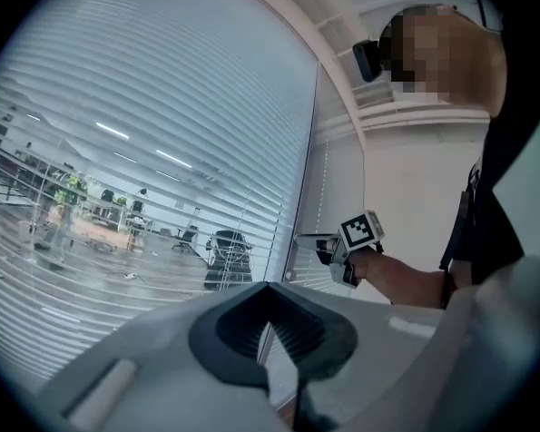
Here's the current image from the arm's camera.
**Question:** Check whether the distance from the camera to the spot at pixel x=180, y=289 is below 10 centimeters. (Y/N)
**Answer:** N

**Question:** Range to the spot at pixel x=356, y=247? Answer in a sentence.
**Answer:** The camera depth at the spot at pixel x=356, y=247 is 24.1 centimeters.

**Question:** Between the spot at pixel x=299, y=122 and the spot at pixel x=196, y=276, what's the distance? Answer in a sentence.
**Answer:** The 3D distance between the spot at pixel x=299, y=122 and the spot at pixel x=196, y=276 comes to 56.9 centimeters.

